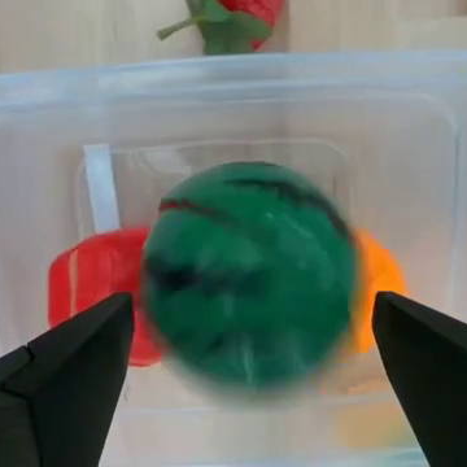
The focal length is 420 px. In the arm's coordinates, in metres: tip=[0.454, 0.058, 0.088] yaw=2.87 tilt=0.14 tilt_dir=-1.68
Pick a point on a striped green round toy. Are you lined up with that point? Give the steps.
Striped green round toy: pixel (251, 260)
Going straight down, the gripper lands at: (259, 308)
Gap right in the image ~ -0.003 m
Gap up in the image ~ 0.013 m
Image right, in the arm's axes = (cos(yaw), sin(yaw)) = (cos(2.87), sin(2.87)) = (-0.963, 0.268)
Image up, in the arm's axes = (-sin(yaw), cos(yaw)) = (-0.268, -0.963)
Move = gap right * image right + gap up * image up = -0.003 * (-0.963, 0.268) + 0.013 * (-0.268, -0.963) = (-0.001, -0.013) m
New position = tip + move = (0.454, 0.058) + (-0.001, -0.013) = (0.453, 0.045) m
Length of the move = sqrt((-0.001)**2 + (-0.013)**2) = 0.013 m
Lined up (within 0.02 m)? 0.013 < 0.02, so yes
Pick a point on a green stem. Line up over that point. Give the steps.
Green stem: pixel (166, 31)
Going straight down, the gripper lands at: (259, 308)
Gap right in the image ~ -0.034 m
Gap up in the image ~ 0.086 m
Image right, in the arm's axes = (cos(yaw), sin(yaw)) = (cos(2.87), sin(2.87)) = (-0.963, 0.268)
Image up, in the arm's axes = (-sin(yaw), cos(yaw)) = (-0.268, -0.963)
Move = gap right * image right + gap up * image up = -0.034 * (-0.963, 0.268) + 0.086 * (-0.268, -0.963) = (0.010, -0.092) m
New position = tip + move = (0.454, 0.058) + (0.010, -0.092) = (0.464, -0.034) m
Length of the move = sqrt(0.010**2 + (-0.092)**2) = 0.093 m
Lined up before the move (within 0.02 m)? 0.093 >= 0.02, so no
